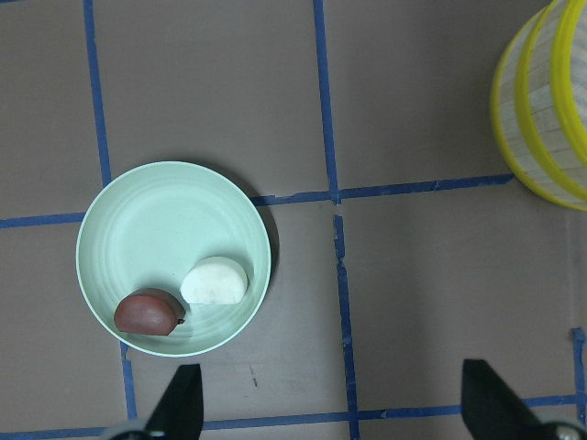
how far away is pixel [327, 295] from pixel [335, 372]
[millimeters]
84 millimetres
Checking: how far is pixel [478, 122] from my camera right now in millimeters?
439 millimetres
Please tell me the depth of pixel [344, 410] as seen from the camera. [millimeters]
461 millimetres
Camera distance of pixel [349, 34] in millimeters?
439 millimetres
How far is pixel [95, 413] away from pixel [478, 122] in millimeters?
519 millimetres
Range to pixel [109, 269] in millimeters?
453 millimetres
